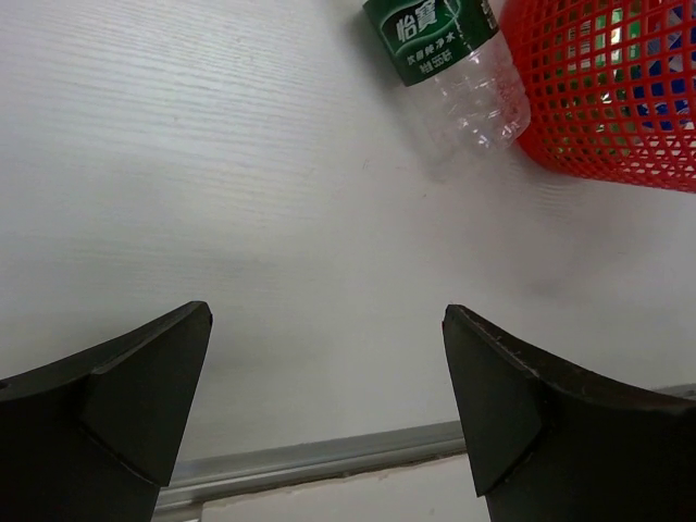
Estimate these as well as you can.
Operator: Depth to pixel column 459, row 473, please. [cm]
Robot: Roughly 36.6 centimeters.
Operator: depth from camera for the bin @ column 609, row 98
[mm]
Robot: Roughly 261 millimeters.
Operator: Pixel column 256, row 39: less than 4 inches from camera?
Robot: Nope.
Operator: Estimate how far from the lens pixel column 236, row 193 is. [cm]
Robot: Roughly 25.6 centimeters.
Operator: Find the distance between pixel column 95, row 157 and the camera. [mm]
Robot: Roughly 222 millimeters.
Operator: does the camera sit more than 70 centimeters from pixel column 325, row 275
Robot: Nope.
